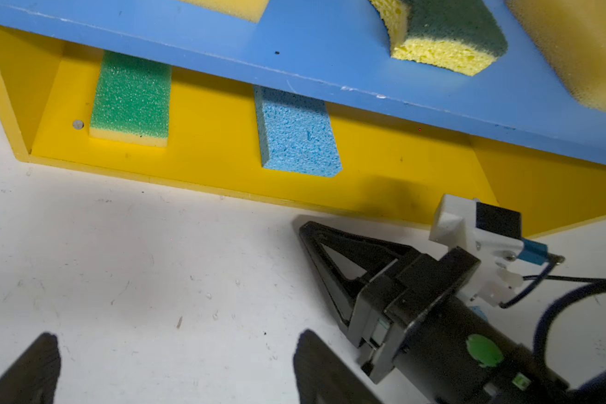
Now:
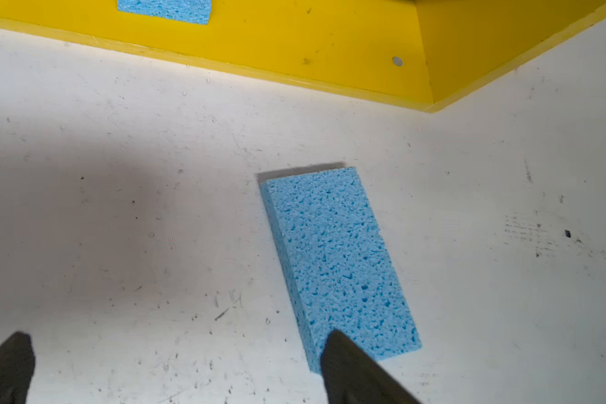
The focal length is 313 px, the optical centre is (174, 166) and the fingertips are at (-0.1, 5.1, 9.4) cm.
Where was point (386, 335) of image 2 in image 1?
out of view
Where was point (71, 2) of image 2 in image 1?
[225, 162]
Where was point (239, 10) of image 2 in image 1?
[352, 162]
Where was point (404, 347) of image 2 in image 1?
out of view
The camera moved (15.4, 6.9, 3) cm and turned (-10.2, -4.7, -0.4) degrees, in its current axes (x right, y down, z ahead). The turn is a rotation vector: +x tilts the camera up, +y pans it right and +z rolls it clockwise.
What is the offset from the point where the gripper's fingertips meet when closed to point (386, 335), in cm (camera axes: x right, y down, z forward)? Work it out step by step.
Same point in image 1: out of view, so can't triangulate
Depth by eye ~ 20.3 cm
Right of the camera ~ 13.8 cm
Down from the camera ~ 10.3 cm
Offset = (right, down, depth) - fingertips = (13.8, 10.3, 20.3) - (-0.1, 5.1, 9.4) = (13.9, 5.2, 10.9) cm
Between the fingers? no
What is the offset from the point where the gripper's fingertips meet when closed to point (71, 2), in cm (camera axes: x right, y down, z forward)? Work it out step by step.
Same point in image 1: (225, 162)
Lens distortion: small
Corrected for the turn = (225, 162) rotated by (10.2, 4.7, 0.4) degrees = (253, 105)
Parallax in x = 253 - 71 = 182 px
Pixels from centre = 253 - 174 = 79 px
Depth = (focal length * move right - pixels from centre * move ahead) / parallax = (313 * 15.4 - 79 * 3) / 182 = (4820.2 - 237) / 182 = 4583.2 / 182 = 25.2 cm
Right of the camera ~ -8.3 cm
Down from the camera ~ -12.3 cm
Offset = (right, down, depth) - fingertips = (-8.3, -12.3, 25.2) - (-0.1, 5.1, 9.4) = (-8.2, -17.4, 15.8) cm
Between the fingers? no
